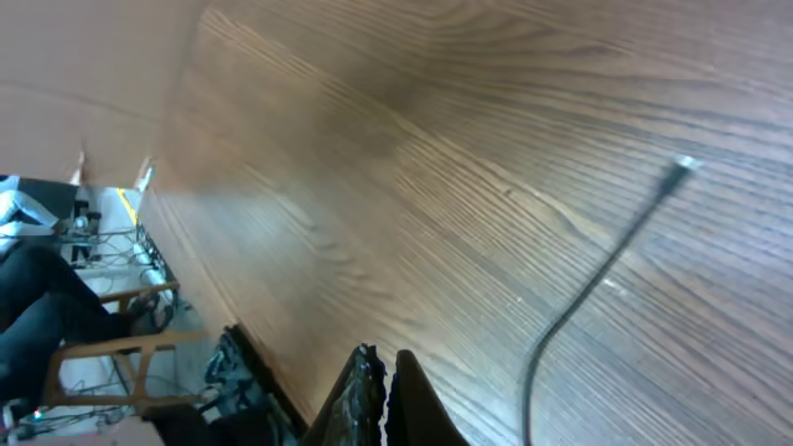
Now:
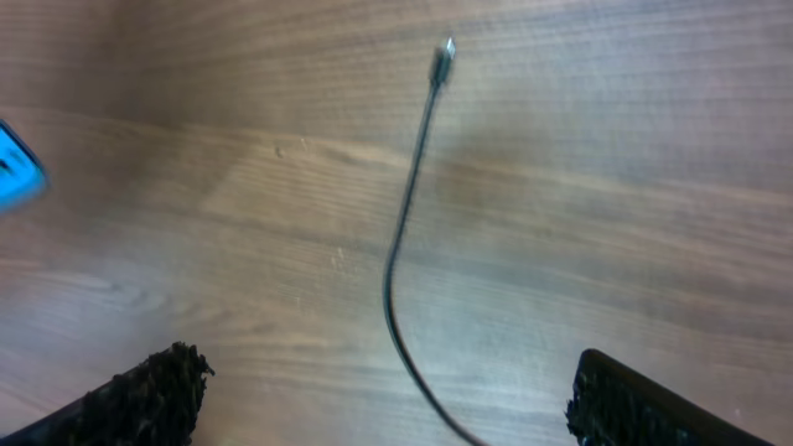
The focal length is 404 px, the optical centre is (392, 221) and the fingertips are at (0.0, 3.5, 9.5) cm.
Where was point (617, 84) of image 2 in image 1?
out of view
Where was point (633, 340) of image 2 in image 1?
out of view
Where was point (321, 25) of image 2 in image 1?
[607, 109]
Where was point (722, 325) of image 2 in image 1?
out of view
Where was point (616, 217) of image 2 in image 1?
out of view
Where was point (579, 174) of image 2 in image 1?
out of view
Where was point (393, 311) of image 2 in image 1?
[534, 373]
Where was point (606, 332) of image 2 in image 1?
out of view
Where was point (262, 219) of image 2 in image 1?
[462, 238]
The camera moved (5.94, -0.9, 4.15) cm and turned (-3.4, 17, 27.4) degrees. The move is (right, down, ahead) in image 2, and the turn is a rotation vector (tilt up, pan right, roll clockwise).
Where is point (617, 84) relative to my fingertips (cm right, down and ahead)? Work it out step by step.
Same point in image 1: out of view, so can't triangulate
Depth by eye ≈ 23.5 cm
Right of the camera = (x - centre x) × depth / focal length = (617 - 392) × 23.5 / 404 = 13.1 cm
Down from the camera = (y - centre y) × depth / focal length = (84 - 221) × 23.5 / 404 = -8.0 cm
Offset = (right, down, depth) - fingertips = (13.1, -8.0, 23.5) - (0.0, 3.5, 9.5) = (13.1, -11.5, 14.0) cm
Between the fingers? no
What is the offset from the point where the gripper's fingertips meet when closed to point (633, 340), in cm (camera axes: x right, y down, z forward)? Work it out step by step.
Same point in image 1: out of view, so can't triangulate
Depth by eye ≈ 26.3 cm
Right of the camera ≈ 15.9 cm
Down from the camera ≈ 7.8 cm
Offset = (right, down, depth) - fingertips = (15.9, 7.8, 26.3) - (0.0, 3.5, 9.5) = (15.9, 4.3, 16.8) cm
Between the fingers? no
